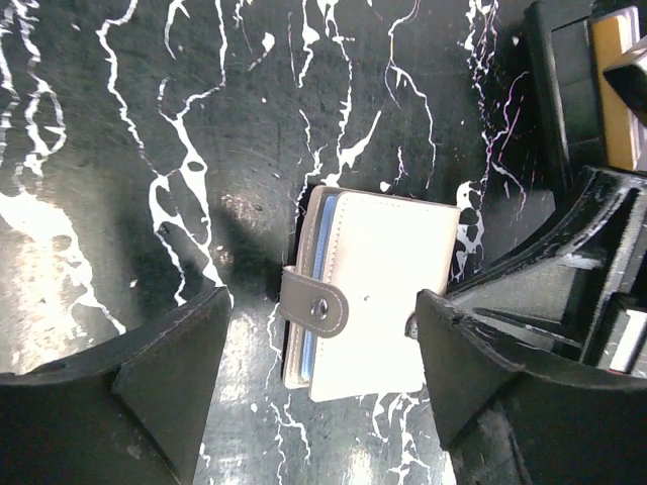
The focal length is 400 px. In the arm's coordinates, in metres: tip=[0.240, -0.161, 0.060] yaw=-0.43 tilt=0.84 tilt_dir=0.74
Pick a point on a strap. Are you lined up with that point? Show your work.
Strap: at (315, 305)
Where the gripper would land if lowered straight down: (308, 290)
Gap right in the image ≈ 0.002 m
Gap up in the image ≈ -0.006 m
Image right, in the arm's axes = (cos(yaw), sin(yaw)) = (cos(-0.43), sin(-0.43)) = (0.909, -0.417)
Image up, in the arm's axes = (-sin(yaw), cos(yaw)) = (0.417, 0.909)
Move = gap right · image right + gap up · image up = 0.002 · (0.909, -0.417) + (-0.006) · (0.417, 0.909) = (-0.001, -0.006) m
Target = tip + move = (0.240, -0.161) + (-0.001, -0.006) = (0.239, -0.167) m
Length of the move = √((-0.001)² + (-0.006)²) = 0.006 m
Lined up (within 0.02 m)? 0.006 < 0.02, so yes
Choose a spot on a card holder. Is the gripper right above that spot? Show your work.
Card holder: at (389, 248)
Where the gripper would land if lowered straight down: (308, 290)
Gap right in the image ≈ 0.048 m
Gap up in the image ≈ 0.014 m
Image right, in the arm's axes = (cos(yaw), sin(yaw)) = (cos(-0.43), sin(-0.43)) = (0.909, -0.417)
Image up, in the arm's axes = (-sin(yaw), cos(yaw)) = (0.417, 0.909)
Move = gap right · image right + gap up · image up = 0.048 · (0.909, -0.417) + 0.014 · (0.417, 0.909) = (0.049, -0.007) m
Target = tip + move = (0.240, -0.161) + (0.049, -0.007) = (0.289, -0.168) m
Length of the move = √(0.049² + (-0.007)²) = 0.049 m
Lined up (within 0.02 m)? 0.049 ≥ 0.02, so no
